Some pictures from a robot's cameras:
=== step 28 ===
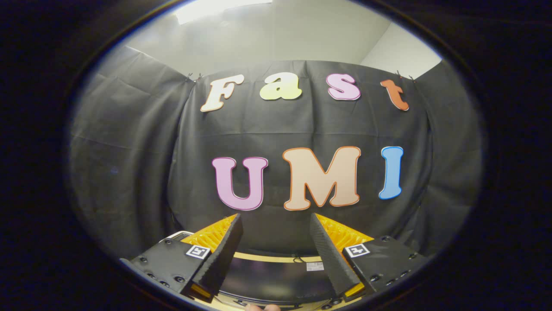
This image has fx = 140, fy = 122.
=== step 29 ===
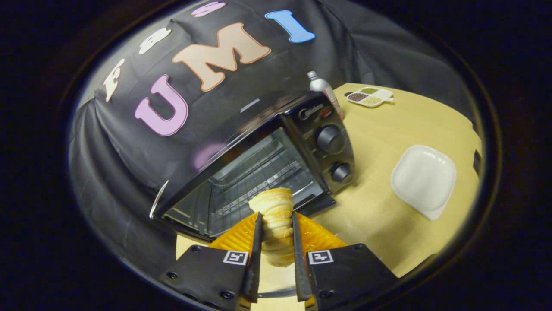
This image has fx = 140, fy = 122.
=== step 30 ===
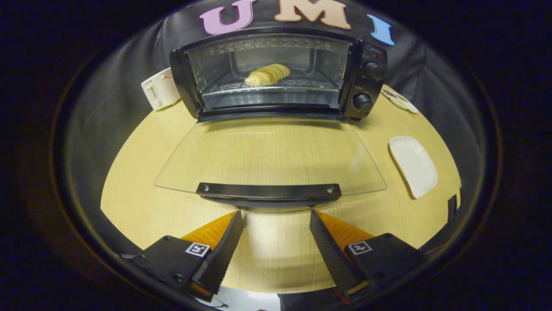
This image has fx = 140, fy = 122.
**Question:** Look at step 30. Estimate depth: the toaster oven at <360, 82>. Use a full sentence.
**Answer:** The distance from the camera to the toaster oven at <360, 82> comes out to 16.4cm.

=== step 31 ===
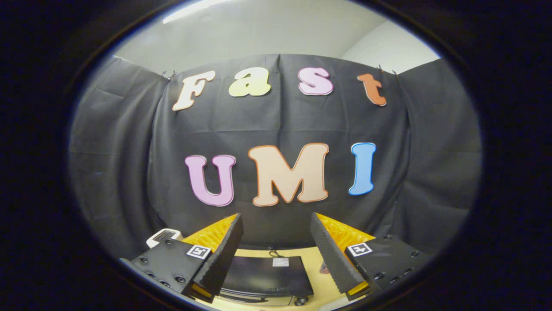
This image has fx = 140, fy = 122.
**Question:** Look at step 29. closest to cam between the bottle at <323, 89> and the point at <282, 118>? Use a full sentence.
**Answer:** When the bottle at <323, 89> and the point at <282, 118> are compared by distance to the camera, the closer is the point at <282, 118>.

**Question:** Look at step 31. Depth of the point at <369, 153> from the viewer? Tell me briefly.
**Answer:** The point at <369, 153> lies at roughly 63.5cm from the camera.

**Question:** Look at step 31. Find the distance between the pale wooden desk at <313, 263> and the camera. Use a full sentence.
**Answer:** Looking through the camera, the pale wooden desk at <313, 263> is about 49.4cm away.

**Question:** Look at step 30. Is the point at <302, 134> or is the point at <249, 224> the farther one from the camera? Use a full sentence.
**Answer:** Checking the point at <302, 134> against the point at <249, 224>, the farther from the camera turns out to be the point at <302, 134>.

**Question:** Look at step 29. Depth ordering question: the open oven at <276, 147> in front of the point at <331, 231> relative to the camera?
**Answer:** no

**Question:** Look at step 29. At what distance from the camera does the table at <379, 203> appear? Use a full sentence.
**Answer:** Along the camera's viewing axis, the table at <379, 203> is 18.7cm out.

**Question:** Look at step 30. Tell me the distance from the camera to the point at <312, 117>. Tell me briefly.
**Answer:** The point at <312, 117> appears at a camera distance of 23.7cm.

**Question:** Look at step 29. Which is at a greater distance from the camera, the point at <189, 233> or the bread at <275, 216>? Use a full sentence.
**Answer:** Of the two, the point at <189, 233> and the bread at <275, 216>, the farther is the point at <189, 233>.

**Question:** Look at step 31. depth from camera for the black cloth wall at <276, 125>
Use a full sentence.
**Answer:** Relative to the camera, the black cloth wall at <276, 125> sits at a depth of 64.8cm.

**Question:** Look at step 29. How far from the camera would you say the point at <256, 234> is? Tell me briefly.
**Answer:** The point at <256, 234> appears at a camera distance of 9.6cm.

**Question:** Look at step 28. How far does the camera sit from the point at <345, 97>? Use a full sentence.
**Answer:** The distance from the camera to the point at <345, 97> comes out to 65.4cm.

